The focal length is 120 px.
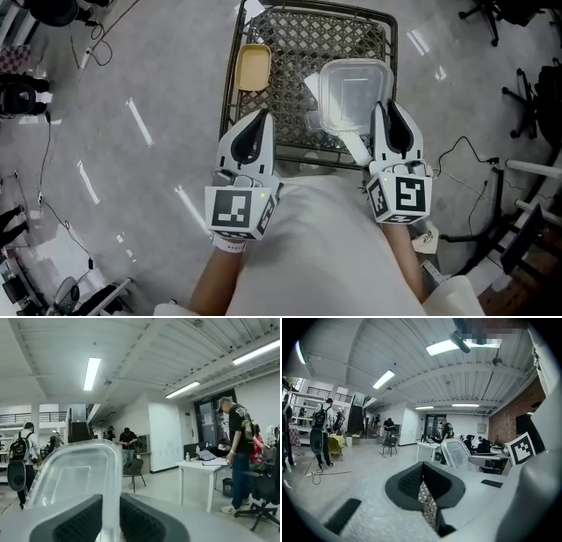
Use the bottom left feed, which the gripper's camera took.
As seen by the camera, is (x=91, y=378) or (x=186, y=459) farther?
(x=91, y=378)

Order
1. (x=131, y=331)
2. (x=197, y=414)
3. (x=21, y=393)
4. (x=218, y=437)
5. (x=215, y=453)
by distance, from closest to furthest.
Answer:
(x=131, y=331)
(x=215, y=453)
(x=21, y=393)
(x=218, y=437)
(x=197, y=414)

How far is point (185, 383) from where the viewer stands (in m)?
3.563

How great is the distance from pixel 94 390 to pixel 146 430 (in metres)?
2.199

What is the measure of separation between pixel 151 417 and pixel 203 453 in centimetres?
240.3

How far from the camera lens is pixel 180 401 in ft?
15.993

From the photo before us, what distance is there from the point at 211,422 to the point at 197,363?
2720mm

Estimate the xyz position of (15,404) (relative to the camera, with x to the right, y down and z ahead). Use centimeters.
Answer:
(-404.3, -93.1, 253.9)

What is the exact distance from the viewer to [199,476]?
3.123m

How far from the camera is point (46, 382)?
7.849 feet

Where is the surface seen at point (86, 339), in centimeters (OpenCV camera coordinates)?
(-82.1, -155.8, 159.3)

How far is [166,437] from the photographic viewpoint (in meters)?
4.211

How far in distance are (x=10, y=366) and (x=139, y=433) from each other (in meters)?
4.245

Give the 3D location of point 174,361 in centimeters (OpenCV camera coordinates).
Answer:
(86.7, -161.7, 268.4)

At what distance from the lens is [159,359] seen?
8.320ft

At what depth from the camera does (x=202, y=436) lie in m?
5.015

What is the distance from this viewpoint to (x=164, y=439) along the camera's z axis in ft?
13.658

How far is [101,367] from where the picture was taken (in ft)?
8.037

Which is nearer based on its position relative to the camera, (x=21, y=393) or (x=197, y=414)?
(x=21, y=393)

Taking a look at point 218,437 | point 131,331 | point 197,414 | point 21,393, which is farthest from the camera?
point 197,414

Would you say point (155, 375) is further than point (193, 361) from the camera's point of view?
Yes

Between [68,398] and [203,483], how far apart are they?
4653mm

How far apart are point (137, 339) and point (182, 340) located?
873 millimetres
